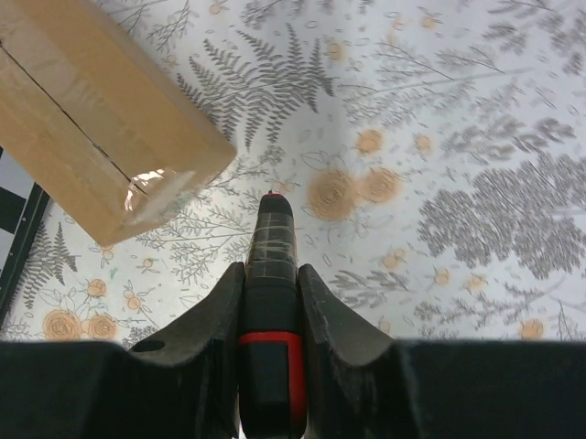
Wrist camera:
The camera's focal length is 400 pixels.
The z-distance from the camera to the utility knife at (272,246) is 0.146 metres.
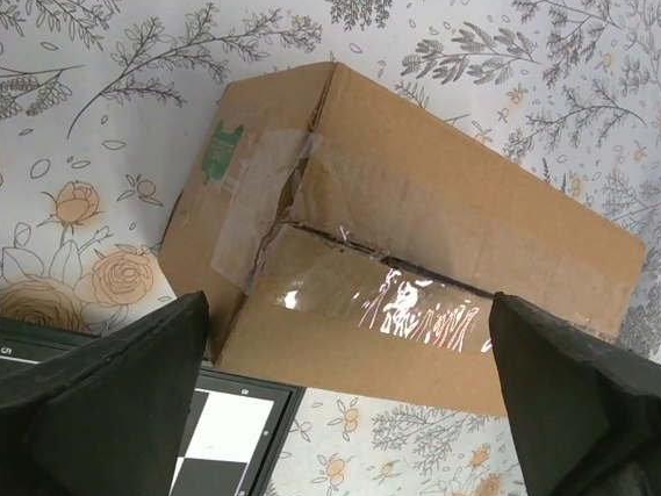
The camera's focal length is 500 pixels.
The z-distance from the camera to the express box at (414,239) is 0.156 metres.
